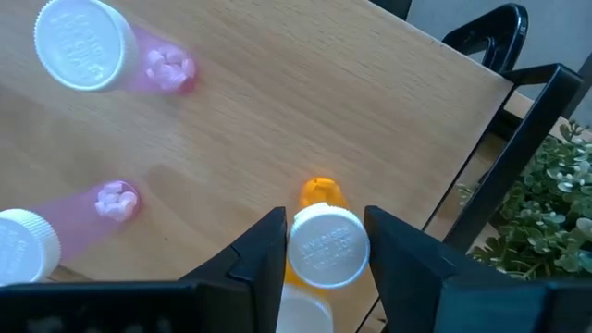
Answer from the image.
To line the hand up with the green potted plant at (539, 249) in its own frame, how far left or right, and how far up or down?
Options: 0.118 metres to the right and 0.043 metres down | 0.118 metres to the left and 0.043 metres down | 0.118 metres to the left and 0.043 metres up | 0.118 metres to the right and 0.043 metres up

0.118 metres to the right and 0.043 metres down

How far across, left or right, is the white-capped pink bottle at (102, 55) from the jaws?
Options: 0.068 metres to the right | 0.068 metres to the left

0.068 metres to the left

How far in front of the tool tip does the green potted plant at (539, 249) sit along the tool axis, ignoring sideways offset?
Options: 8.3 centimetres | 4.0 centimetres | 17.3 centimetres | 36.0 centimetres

4.0 centimetres

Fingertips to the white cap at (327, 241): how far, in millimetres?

18 millimetres

